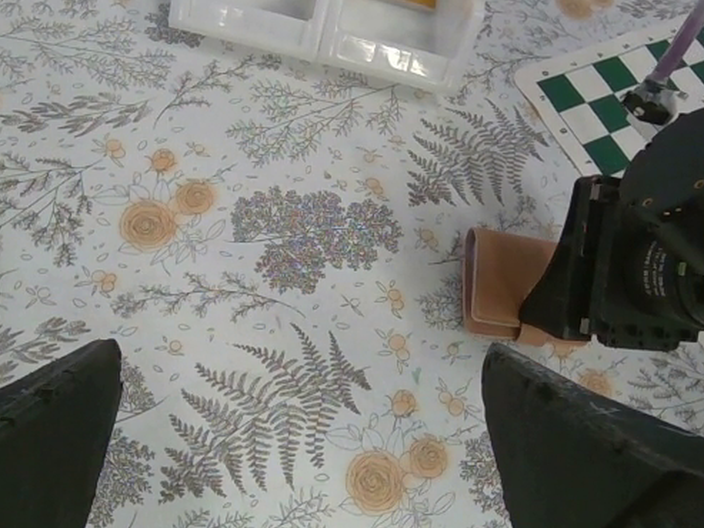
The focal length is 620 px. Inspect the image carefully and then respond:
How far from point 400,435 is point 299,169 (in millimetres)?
216

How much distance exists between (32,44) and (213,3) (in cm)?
14.7

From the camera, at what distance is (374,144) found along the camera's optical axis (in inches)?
20.24

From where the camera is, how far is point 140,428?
37.5cm

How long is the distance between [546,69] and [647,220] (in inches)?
14.81

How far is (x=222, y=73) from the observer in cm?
50.4

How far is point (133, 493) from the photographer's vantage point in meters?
0.359

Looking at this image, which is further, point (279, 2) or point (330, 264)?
point (279, 2)

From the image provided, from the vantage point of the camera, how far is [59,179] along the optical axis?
16.88 inches

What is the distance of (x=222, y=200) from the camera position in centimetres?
45.6

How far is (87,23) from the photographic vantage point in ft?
1.609

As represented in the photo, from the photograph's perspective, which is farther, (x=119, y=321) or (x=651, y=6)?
(x=651, y=6)

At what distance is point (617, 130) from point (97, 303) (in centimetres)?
48.4

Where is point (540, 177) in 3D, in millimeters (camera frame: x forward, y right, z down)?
(545, 162, -74)

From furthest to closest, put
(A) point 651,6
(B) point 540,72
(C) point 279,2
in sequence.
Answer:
(A) point 651,6, (B) point 540,72, (C) point 279,2

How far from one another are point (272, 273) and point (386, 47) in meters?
0.211

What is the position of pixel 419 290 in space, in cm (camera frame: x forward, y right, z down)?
(46.8, 5.0, 2.0)

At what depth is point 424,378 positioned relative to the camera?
0.440 meters

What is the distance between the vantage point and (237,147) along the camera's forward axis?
0.479 m

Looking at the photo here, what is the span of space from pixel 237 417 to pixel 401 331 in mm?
134

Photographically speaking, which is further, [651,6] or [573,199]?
[651,6]

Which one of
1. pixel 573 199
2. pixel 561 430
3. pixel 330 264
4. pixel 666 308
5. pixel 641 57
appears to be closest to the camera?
pixel 561 430

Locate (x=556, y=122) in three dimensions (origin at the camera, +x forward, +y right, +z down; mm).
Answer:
(577, 185, -129)
